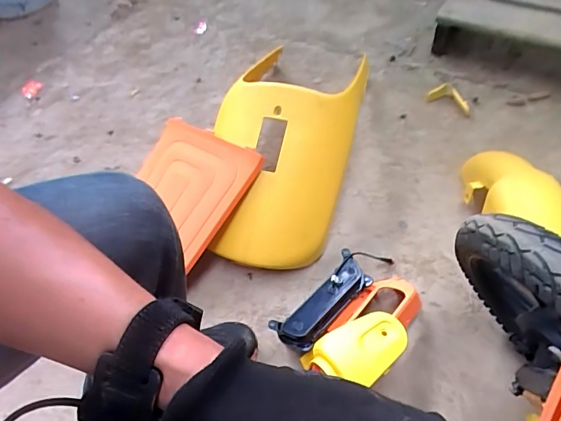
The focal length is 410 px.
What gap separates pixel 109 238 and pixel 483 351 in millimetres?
639

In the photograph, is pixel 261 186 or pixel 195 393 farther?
pixel 261 186

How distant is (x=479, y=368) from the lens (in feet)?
2.210

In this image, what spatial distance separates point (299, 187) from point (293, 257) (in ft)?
0.446

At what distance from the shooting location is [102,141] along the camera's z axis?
1.082m

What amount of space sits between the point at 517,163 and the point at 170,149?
0.698 m

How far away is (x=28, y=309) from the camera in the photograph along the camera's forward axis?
217 mm

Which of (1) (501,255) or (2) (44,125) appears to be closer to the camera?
(1) (501,255)

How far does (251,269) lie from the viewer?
0.792 meters

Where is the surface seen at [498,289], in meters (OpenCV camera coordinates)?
(0.330, 0.120, 0.626)

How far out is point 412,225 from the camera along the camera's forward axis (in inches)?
33.28

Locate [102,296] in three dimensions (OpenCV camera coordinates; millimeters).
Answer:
(-96, 46, 223)

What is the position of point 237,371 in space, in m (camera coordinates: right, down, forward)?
(-0.021, 0.081, 0.209)

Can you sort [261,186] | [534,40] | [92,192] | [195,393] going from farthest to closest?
[534,40] > [261,186] > [92,192] > [195,393]

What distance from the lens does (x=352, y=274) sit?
0.693 metres

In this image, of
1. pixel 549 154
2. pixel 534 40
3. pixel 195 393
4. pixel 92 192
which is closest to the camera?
pixel 195 393

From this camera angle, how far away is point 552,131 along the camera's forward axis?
3.242 ft

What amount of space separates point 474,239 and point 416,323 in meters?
0.273

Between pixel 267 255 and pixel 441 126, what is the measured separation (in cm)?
54.5

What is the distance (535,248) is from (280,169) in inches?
18.26

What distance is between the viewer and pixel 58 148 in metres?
1.060

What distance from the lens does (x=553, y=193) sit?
2.173ft
